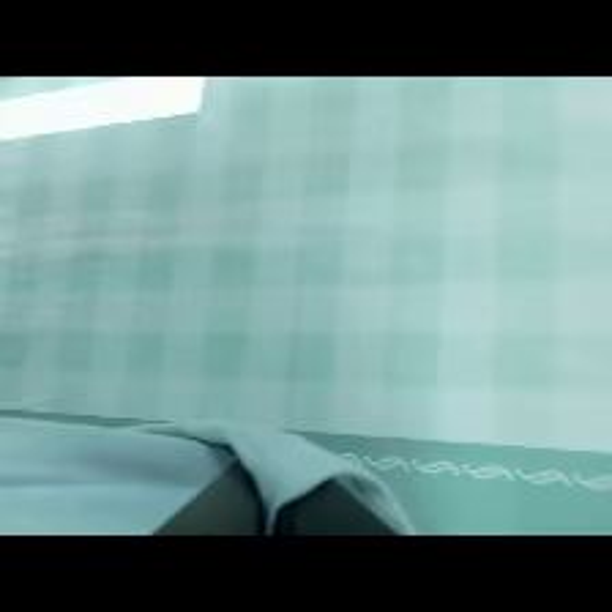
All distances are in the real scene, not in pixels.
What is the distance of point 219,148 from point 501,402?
0.337m

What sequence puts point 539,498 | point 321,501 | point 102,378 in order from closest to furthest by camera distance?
1. point 321,501
2. point 539,498
3. point 102,378

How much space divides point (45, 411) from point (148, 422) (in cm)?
11.4

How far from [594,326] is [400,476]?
0.171 meters

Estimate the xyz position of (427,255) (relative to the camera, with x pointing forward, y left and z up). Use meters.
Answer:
(0.491, -0.127, 0.066)

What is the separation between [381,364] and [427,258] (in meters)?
0.091

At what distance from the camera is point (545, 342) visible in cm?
44.3

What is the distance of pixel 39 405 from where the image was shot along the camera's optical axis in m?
0.598

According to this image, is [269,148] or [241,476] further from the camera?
[269,148]

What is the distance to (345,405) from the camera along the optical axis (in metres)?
0.487

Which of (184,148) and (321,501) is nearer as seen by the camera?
(321,501)

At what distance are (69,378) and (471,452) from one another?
1.198 ft

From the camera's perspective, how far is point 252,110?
581 mm

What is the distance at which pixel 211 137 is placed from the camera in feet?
1.938

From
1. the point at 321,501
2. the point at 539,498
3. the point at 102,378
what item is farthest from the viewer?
the point at 102,378

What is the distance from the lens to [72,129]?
657 millimetres

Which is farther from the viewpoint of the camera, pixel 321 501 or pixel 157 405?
pixel 157 405

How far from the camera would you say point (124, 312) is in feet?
1.923

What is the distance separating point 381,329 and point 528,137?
0.183 m

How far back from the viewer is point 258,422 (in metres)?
0.513

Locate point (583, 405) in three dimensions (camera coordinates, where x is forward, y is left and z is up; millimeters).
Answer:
(423, -214, -44)

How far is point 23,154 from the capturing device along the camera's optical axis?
677mm

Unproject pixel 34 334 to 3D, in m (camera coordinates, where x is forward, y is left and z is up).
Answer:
(0.620, 0.229, 0.005)
